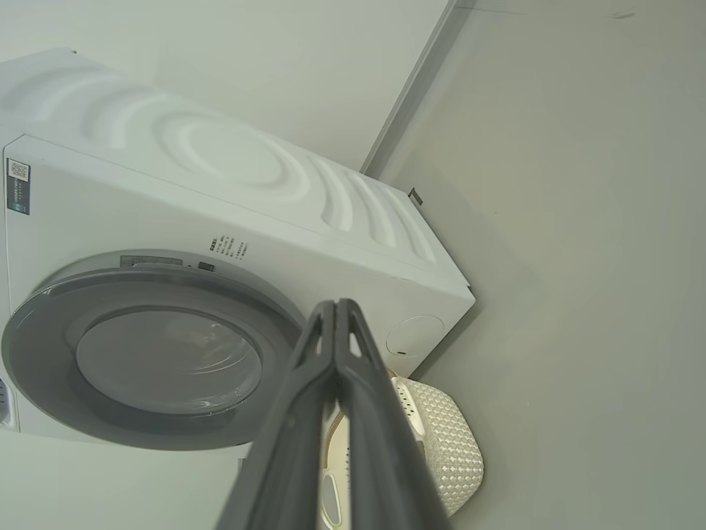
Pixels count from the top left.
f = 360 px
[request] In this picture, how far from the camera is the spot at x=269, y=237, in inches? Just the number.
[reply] 18.7
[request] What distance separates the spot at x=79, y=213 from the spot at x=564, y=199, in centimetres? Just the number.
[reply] 66.6
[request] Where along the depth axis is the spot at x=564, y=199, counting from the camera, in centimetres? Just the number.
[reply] 57.1
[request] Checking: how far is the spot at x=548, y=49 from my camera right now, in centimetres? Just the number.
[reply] 70.0
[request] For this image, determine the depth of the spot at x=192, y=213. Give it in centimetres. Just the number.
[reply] 43.5
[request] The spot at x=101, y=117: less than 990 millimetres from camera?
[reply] yes
